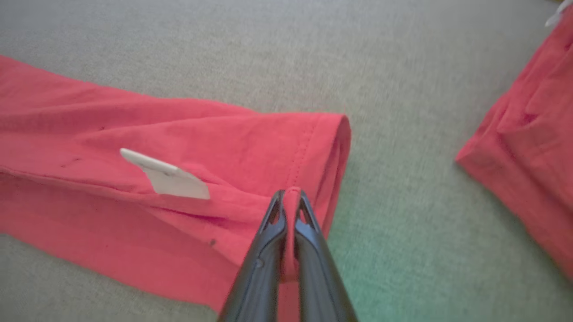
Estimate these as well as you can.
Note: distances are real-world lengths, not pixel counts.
[request] How long would a straight line from the spot at pixel (198, 257) to the spot at pixel (288, 178) be? A rough figure will do.
[reply] 74 mm
[request] Depth of the spot at pixel (416, 224) from the viewer? A rough figure will do.
[reply] 127 mm
[request] What is the Euclidean distance between the spot at pixel (472, 282) and the spot at pixel (117, 226)? A rough figure will do.
[reply] 217 mm
[request] How far from the camera would you say the spot at pixel (472, 282) is? A rough figure will do.
[reply] 115 mm
